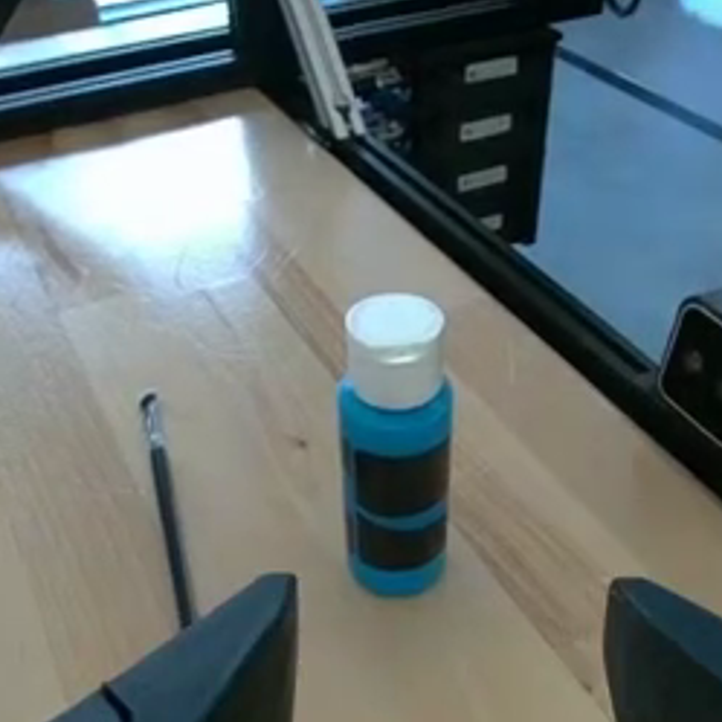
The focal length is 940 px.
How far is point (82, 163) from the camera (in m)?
0.561
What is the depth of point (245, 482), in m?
0.355
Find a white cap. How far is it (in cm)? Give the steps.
Pixel: (395, 323)
Edges: (395, 294), (395, 407)
Size in the image = 407 - 294 = 113 px
Actual size ≈ 3.2 cm
Depth = focal length × actual size / size in the image = 940 × 3.2 / 113 = 26.6 cm
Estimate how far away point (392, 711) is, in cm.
28.0
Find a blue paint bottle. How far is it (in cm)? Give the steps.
Pixel: (395, 387)
Edges: (343, 445), (447, 445)
Size in the image = 447 - 343 = 104 px
Actual size ≈ 3.0 cm
Depth = focal length × actual size / size in the image = 940 × 3.0 / 104 = 27.1 cm
